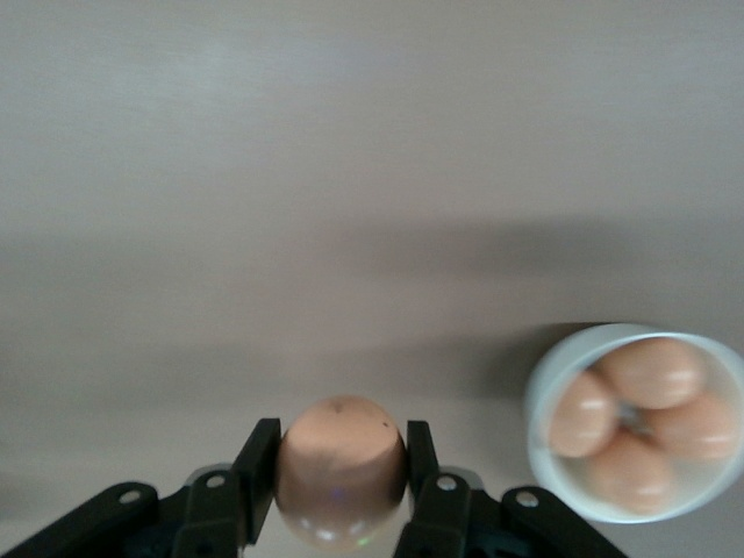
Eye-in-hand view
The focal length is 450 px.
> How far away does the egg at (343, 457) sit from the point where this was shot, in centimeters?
About 13.8 centimeters.
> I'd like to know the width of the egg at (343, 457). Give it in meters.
My estimate is 0.046 meters.
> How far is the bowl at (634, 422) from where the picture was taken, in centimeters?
It's roughly 25.7 centimeters from the lens.
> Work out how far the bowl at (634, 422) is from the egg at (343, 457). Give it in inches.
About 7.9 inches.
